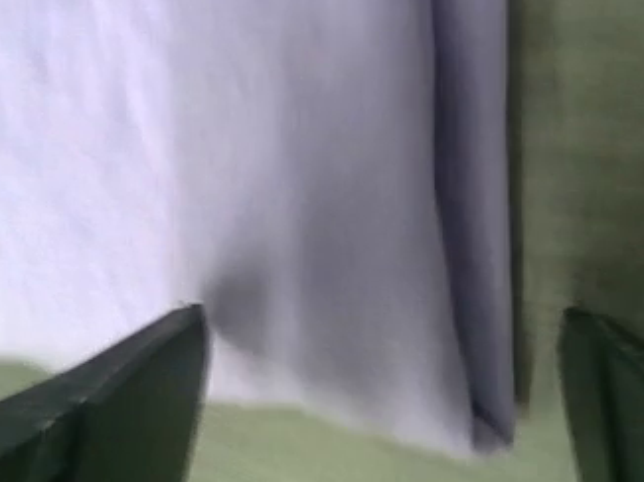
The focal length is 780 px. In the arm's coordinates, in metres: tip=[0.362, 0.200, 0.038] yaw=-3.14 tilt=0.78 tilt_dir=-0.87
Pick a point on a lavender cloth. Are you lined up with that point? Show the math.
Lavender cloth: at (133, 40)
Where the gripper would land if it went straight down: (383, 329)
Error right in the image ≈ -0.051 m
Error up in the image ≈ 0.052 m
Image right, in the arm's axes = (cos(yaw), sin(yaw)) = (cos(-3.14), sin(-3.14)) = (-1.000, -0.002)
Image up, in the arm's axes = (-sin(yaw), cos(yaw)) = (0.002, -1.000)
Move = error right × image right + error up × image up = -0.051 × (-1.000, -0.002) + 0.052 × (0.002, -1.000) = (0.051, -0.052) m
New position = tip + move = (0.362, 0.200) + (0.051, -0.052) = (0.413, 0.148) m
Length of the move = √(0.051² + (-0.052)²) = 0.073 m
Lined up (within 0.02 m)? 0.073 ≥ 0.02, so no
